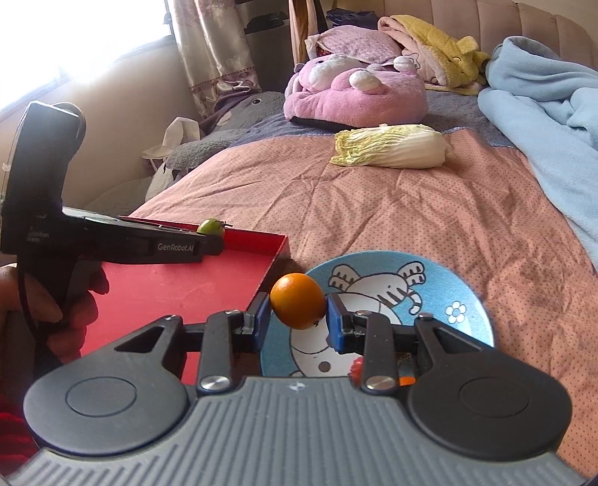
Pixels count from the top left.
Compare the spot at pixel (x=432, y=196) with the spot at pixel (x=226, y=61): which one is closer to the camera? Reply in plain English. The closer one is the spot at pixel (x=432, y=196).
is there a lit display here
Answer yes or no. no
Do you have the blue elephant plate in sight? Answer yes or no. yes
